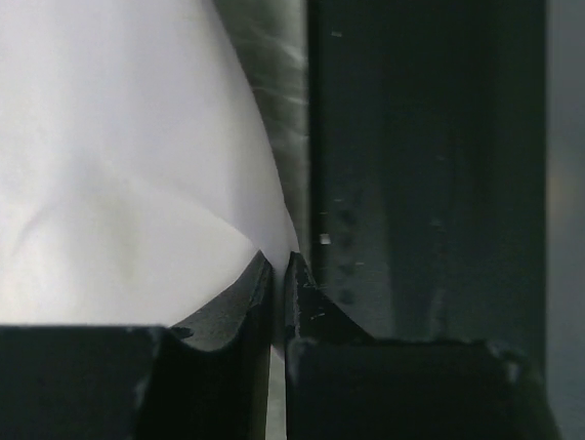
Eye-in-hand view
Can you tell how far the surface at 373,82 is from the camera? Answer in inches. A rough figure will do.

8in.

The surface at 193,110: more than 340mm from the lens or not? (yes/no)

No.

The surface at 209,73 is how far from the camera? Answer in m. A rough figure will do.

0.17m.

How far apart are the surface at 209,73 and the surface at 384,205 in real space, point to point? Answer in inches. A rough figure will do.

4in.

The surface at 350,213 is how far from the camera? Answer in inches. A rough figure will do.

8in.

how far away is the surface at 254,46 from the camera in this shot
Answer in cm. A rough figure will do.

20cm.

